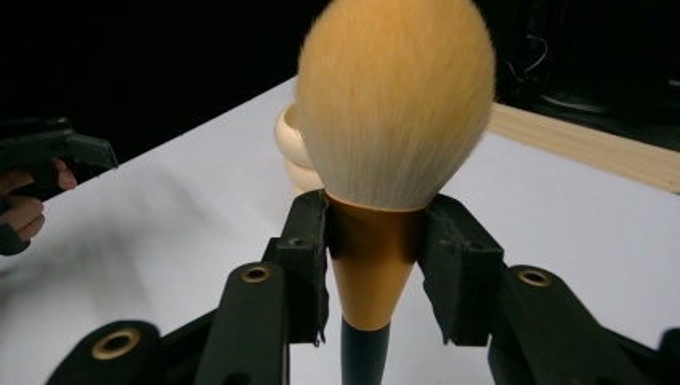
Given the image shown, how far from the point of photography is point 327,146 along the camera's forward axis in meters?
0.075

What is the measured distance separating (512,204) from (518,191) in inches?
0.79

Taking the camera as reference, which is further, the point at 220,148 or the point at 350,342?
the point at 220,148

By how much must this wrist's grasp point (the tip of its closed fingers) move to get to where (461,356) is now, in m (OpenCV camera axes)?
(0.072, 0.104, 0.120)

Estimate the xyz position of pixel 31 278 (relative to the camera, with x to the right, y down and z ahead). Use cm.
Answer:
(-31.8, 8.9, 35.8)

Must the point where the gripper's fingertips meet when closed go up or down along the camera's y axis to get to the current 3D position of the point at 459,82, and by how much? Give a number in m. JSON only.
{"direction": "up", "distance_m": 0.028}

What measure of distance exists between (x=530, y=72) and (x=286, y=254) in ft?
5.467

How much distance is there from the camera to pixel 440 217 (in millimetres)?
81

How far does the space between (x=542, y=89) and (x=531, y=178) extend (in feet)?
4.824

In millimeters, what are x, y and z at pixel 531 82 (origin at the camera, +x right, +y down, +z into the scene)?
(820, -468, 1478)

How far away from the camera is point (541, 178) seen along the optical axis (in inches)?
13.30

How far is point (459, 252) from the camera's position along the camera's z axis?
0.068 meters

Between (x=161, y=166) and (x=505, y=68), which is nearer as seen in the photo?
(x=161, y=166)

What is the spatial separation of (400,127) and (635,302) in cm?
26.9

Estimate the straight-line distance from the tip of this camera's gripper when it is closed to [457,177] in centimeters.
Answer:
27.4

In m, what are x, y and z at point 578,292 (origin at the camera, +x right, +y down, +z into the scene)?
(0.172, 0.072, 0.249)

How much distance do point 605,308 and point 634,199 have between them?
11.9 centimetres

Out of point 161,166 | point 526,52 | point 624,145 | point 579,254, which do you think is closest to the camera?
point 579,254

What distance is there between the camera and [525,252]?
281mm

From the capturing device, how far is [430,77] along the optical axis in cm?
6.7

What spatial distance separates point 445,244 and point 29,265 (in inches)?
18.47

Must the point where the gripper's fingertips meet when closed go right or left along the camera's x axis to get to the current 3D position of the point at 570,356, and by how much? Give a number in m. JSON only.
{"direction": "right", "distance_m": 0.023}

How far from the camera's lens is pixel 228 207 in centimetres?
38.9

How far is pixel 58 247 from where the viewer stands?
0.387m

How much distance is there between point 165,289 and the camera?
318mm

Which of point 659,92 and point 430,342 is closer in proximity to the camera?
point 430,342

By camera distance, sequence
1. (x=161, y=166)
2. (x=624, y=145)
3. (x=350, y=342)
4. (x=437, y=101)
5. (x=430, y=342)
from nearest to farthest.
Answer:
(x=437, y=101) < (x=350, y=342) < (x=430, y=342) < (x=624, y=145) < (x=161, y=166)
